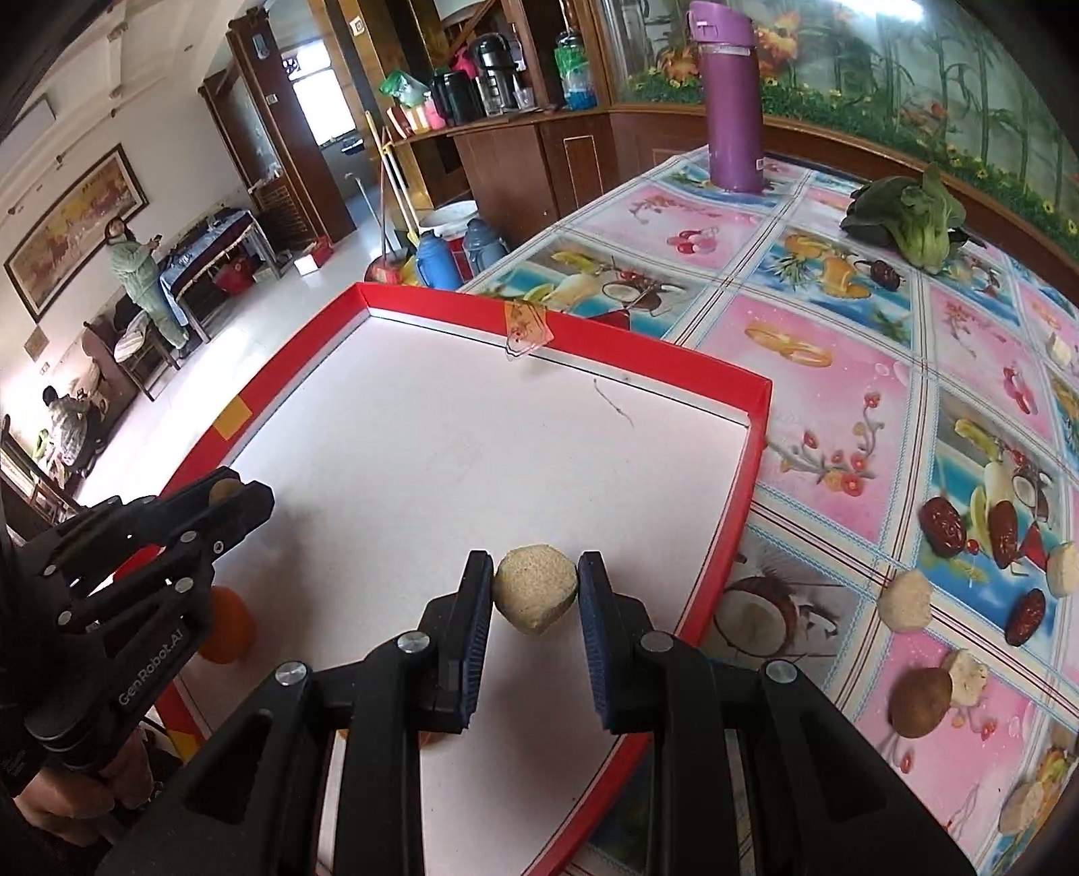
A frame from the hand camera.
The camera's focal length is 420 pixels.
Operator: need width of the pale tan peeled fruit seen at (533, 579)
[inches] Use a full sentence.
Robot: To grasp the pale tan peeled fruit seen at (533, 579), the gripper must open about 1.0 inches.
